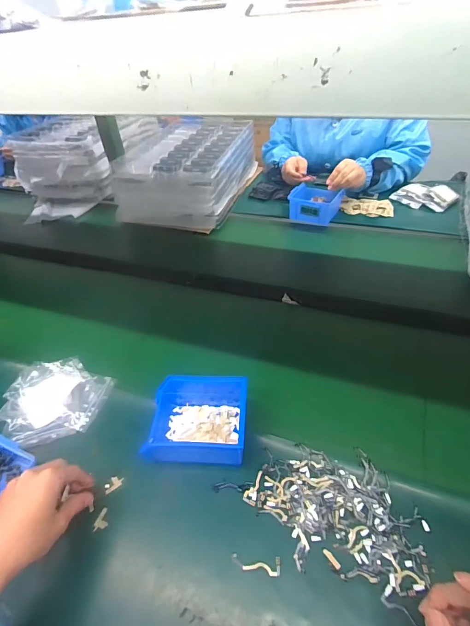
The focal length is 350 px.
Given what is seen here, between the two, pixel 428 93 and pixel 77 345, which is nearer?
pixel 428 93

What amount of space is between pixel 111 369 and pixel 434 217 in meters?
0.885

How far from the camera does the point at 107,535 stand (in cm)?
43.6

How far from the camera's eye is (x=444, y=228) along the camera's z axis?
0.920 m

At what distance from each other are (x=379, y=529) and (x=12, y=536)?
1.285 feet

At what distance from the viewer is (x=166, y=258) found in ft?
3.524

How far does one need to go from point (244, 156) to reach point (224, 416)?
0.891 meters

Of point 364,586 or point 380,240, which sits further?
point 380,240

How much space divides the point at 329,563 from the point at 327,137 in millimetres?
1142

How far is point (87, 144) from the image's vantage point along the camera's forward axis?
3.461 feet

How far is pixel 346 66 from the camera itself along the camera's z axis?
19.7cm

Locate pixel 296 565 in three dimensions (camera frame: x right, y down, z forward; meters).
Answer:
(0.069, 0.284, 0.394)

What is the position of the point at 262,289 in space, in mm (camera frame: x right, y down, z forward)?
(58, -50, 743)

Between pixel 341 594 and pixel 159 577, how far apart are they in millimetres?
203

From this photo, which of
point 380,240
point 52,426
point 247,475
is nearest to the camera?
point 247,475

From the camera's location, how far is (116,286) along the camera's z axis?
113.0cm

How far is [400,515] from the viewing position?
42.0 cm

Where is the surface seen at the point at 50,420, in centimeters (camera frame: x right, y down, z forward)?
(-28.6, 16.7, 54.3)

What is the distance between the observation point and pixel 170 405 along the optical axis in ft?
1.773

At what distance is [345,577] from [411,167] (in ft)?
3.489

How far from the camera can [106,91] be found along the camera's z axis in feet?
0.831

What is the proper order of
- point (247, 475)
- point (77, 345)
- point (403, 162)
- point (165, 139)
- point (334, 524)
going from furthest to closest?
point (165, 139), point (403, 162), point (77, 345), point (247, 475), point (334, 524)

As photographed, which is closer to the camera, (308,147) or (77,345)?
(77,345)
